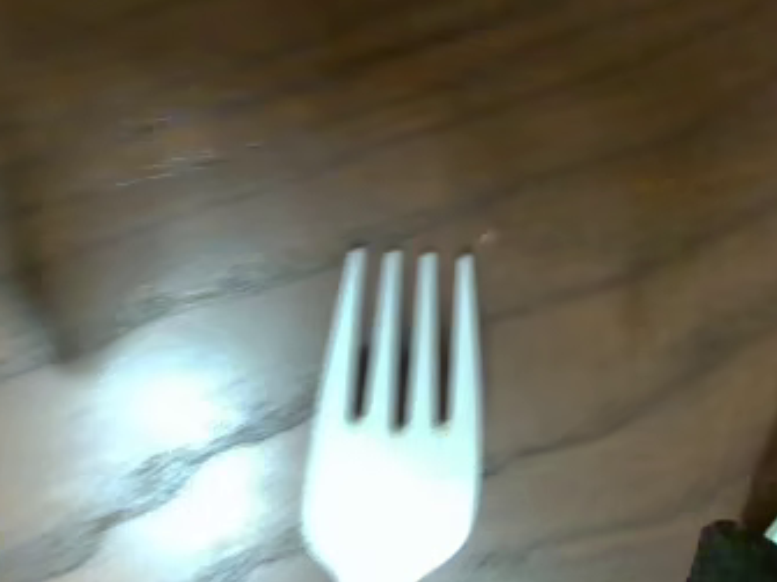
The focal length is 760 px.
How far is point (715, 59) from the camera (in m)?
0.099
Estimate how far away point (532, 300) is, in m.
0.112
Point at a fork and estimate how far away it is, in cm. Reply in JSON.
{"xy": [393, 464], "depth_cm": 12.1}
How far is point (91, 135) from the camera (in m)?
0.103
